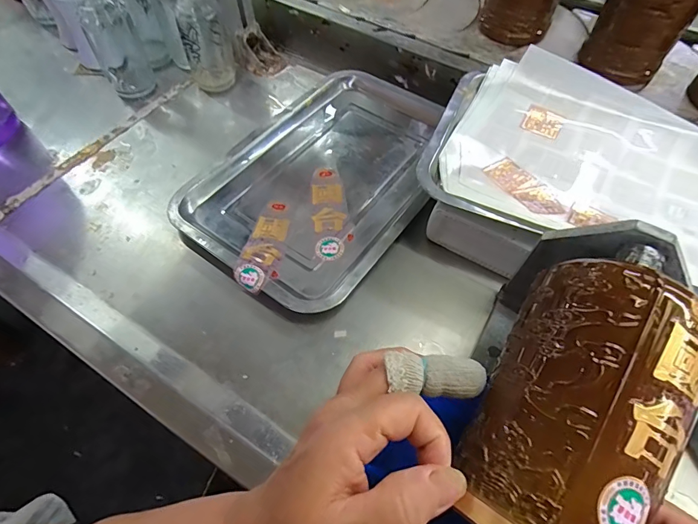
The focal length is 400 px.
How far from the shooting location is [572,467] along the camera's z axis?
17.3cm

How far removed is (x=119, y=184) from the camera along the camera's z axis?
0.422 meters

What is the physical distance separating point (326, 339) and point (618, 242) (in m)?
0.217

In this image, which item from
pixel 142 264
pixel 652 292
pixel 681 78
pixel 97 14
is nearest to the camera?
pixel 652 292

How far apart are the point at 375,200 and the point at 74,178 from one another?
31.7 cm

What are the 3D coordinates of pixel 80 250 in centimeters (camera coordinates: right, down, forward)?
(-25.0, -1.1, 37.5)

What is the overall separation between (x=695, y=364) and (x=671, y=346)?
0.047 ft

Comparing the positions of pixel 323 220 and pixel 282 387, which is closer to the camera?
pixel 282 387

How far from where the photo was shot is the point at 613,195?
356 millimetres

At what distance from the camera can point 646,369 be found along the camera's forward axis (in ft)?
0.595

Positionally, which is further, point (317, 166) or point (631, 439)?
point (317, 166)

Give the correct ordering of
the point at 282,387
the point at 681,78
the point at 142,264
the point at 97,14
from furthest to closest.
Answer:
1. the point at 681,78
2. the point at 97,14
3. the point at 142,264
4. the point at 282,387

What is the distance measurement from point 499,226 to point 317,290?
0.533ft

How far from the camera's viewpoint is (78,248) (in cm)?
37.7

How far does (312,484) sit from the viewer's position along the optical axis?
177 millimetres

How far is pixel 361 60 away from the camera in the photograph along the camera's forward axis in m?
0.539

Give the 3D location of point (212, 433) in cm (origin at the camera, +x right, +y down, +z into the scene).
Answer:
(-9.8, 12.3, 28.9)

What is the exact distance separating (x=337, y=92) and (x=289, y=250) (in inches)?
9.10

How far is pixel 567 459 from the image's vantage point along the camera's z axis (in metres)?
0.175

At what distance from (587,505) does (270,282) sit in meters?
0.258

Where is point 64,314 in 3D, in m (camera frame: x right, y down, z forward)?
(-0.239, 0.044, 0.339)

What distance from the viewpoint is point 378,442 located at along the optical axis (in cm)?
18.8
